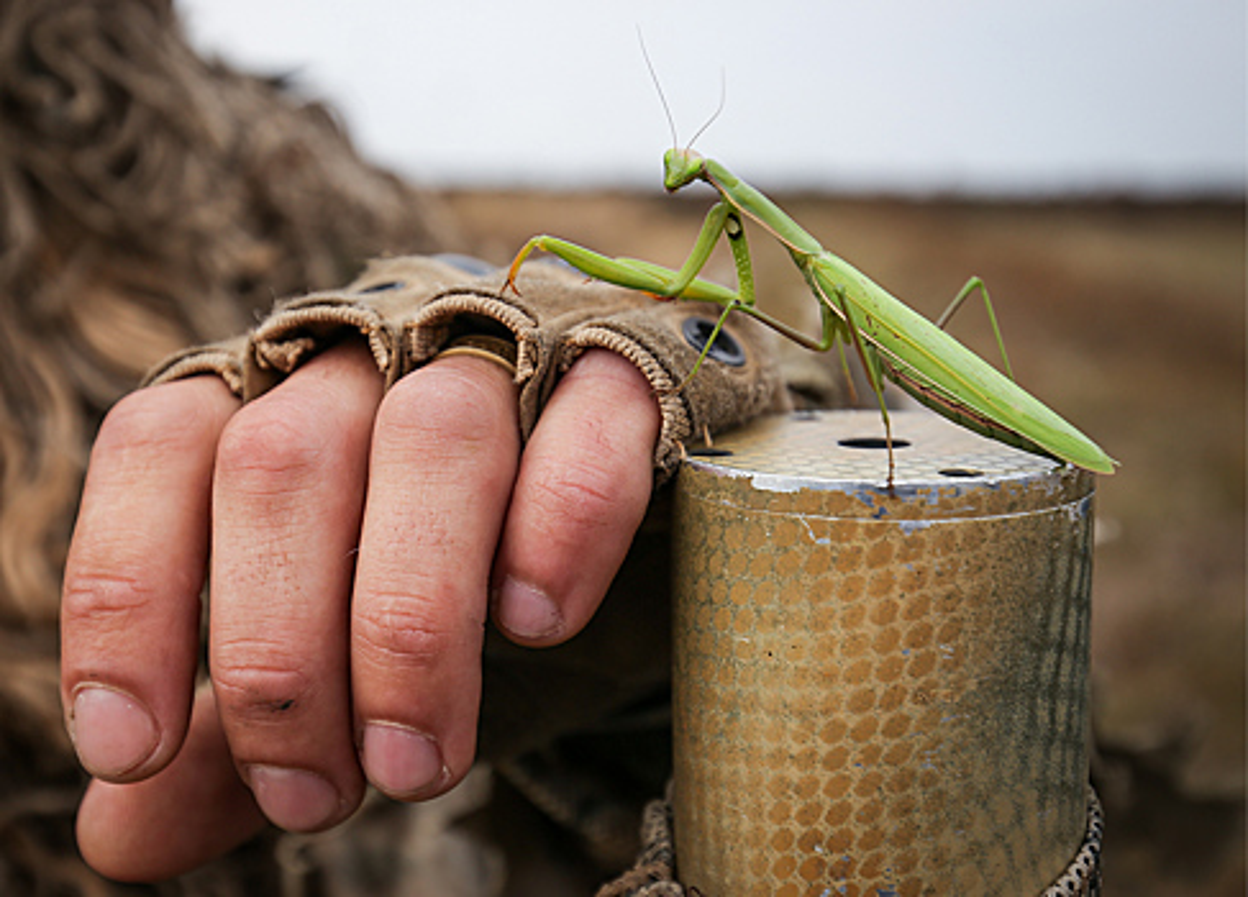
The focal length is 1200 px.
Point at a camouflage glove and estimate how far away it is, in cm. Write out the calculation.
Pixel: (513, 334)
Endpoints: (160, 365), (775, 365)
Size in the image = 775 - 160 = 615 px
True size ≈ 7.8 cm
Depth = focal length * true size / size in the image = 1200 * 7.8 / 615 = 15.2 cm
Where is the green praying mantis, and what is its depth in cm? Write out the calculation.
Pixel: (839, 316)
Endpoints: (531, 239), (1110, 460)
Size in the image = sqrt((1110 - 531)^2 + (460 - 239)^2) = 620 px
True size ≈ 8.9 cm
Depth = focal length * true size / size in the image = 1200 * 8.9 / 620 = 17.2 cm
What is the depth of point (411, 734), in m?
0.13
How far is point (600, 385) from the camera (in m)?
0.14
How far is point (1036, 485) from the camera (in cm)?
13.4
